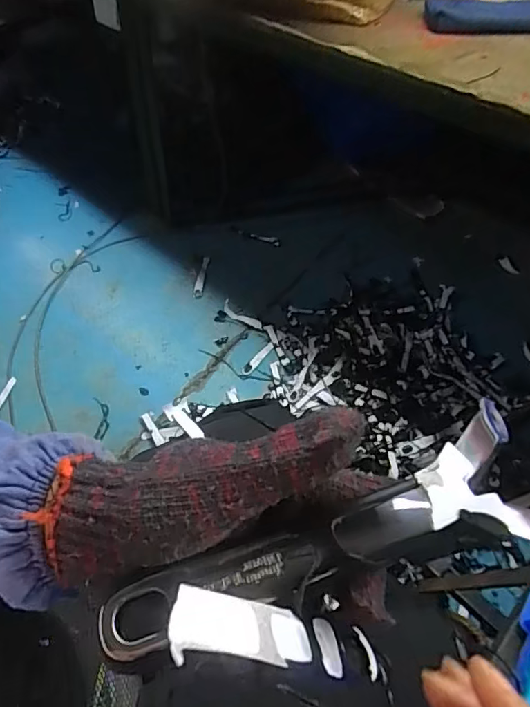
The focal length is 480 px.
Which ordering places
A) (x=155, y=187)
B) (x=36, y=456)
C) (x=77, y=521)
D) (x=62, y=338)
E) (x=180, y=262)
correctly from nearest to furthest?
(x=77, y=521) < (x=36, y=456) < (x=62, y=338) < (x=180, y=262) < (x=155, y=187)

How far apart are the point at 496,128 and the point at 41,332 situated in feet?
4.34

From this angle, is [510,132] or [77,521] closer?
[77,521]

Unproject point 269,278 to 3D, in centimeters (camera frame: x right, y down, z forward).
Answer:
(0.6, -22.3, 137.9)

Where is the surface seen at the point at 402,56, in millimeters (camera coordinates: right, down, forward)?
(214, -469, 735)

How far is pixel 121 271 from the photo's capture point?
135.7 cm

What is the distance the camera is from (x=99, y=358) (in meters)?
1.23

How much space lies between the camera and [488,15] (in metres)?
0.76

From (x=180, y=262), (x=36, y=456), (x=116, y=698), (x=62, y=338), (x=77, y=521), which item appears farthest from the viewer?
(x=180, y=262)

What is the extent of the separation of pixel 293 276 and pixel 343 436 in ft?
3.97

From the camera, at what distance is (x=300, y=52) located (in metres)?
1.05

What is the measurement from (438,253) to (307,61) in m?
0.74

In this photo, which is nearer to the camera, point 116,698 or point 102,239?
point 116,698

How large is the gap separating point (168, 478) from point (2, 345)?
3.976 feet

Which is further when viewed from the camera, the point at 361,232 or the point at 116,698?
the point at 361,232

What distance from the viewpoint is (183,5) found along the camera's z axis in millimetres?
925

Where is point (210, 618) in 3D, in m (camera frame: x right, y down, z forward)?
(-0.018, 0.080, 0.158)

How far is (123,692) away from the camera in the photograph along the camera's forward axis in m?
0.37

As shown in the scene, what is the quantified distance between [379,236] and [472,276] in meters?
0.30

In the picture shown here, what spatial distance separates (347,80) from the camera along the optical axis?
45.96 inches

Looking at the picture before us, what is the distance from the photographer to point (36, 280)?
133.5 centimetres

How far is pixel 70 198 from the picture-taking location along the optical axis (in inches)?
59.77

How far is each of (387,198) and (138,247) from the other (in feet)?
2.67
